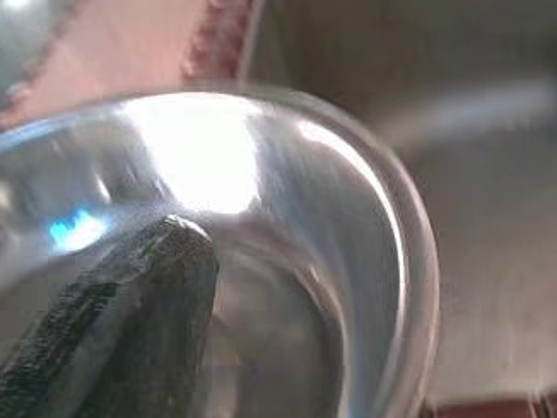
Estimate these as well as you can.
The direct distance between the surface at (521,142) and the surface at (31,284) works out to 327 millimeters.
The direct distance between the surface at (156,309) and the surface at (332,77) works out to 333 millimeters.
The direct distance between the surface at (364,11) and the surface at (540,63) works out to 117 millimeters.
